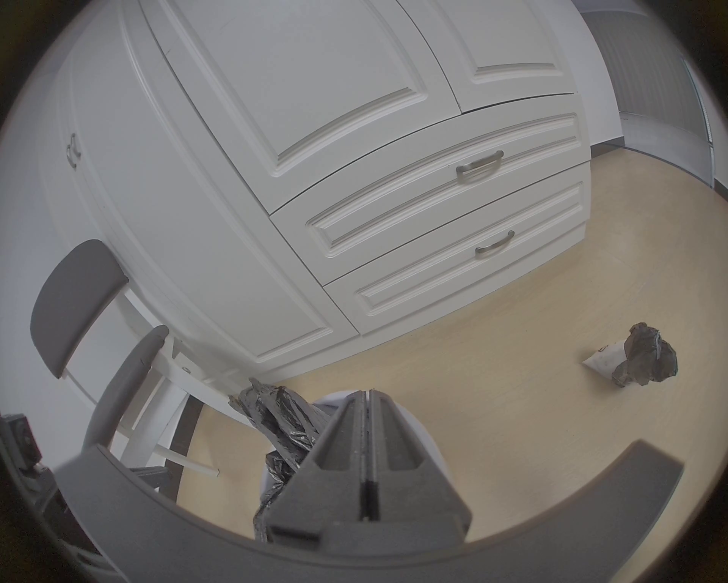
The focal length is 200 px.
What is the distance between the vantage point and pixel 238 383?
2.094 feet

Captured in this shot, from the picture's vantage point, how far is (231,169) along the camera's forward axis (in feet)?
0.887

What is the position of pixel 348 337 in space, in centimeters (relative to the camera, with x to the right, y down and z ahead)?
(-4.2, 12.5, 53.0)

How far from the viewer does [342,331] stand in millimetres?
513

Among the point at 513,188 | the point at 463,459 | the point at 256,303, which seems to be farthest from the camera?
the point at 256,303

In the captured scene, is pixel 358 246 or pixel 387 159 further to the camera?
pixel 358 246

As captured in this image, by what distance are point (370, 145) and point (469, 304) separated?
462 millimetres

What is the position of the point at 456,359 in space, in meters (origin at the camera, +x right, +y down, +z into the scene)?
(0.219, 0.159, 0.425)

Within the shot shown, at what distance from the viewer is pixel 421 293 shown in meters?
0.461

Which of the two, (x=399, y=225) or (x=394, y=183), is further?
(x=399, y=225)

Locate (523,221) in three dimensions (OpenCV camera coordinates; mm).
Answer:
(378, -166, 370)

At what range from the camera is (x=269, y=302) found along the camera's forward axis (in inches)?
17.26

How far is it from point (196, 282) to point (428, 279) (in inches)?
22.06

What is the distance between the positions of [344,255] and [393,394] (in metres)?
0.344

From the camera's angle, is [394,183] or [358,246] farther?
[358,246]

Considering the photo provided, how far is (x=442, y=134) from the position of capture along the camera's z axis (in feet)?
0.883

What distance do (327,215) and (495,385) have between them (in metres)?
0.472

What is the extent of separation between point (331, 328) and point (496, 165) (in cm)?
52.7

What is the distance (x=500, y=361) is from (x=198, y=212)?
70.3 centimetres

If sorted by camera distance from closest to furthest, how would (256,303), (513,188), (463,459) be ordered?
1. (463,459)
2. (513,188)
3. (256,303)

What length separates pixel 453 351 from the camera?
0.444 m

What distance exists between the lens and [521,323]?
393 millimetres

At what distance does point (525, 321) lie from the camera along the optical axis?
15.37 inches
